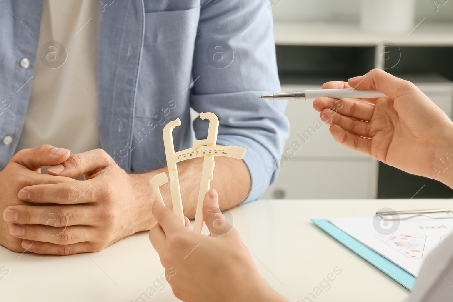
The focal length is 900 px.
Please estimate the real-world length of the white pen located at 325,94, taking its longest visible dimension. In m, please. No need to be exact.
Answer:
0.15
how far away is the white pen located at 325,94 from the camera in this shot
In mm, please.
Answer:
1036
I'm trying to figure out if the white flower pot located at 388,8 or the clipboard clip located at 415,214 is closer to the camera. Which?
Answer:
clipboard clip
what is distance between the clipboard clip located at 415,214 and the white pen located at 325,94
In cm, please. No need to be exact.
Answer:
20
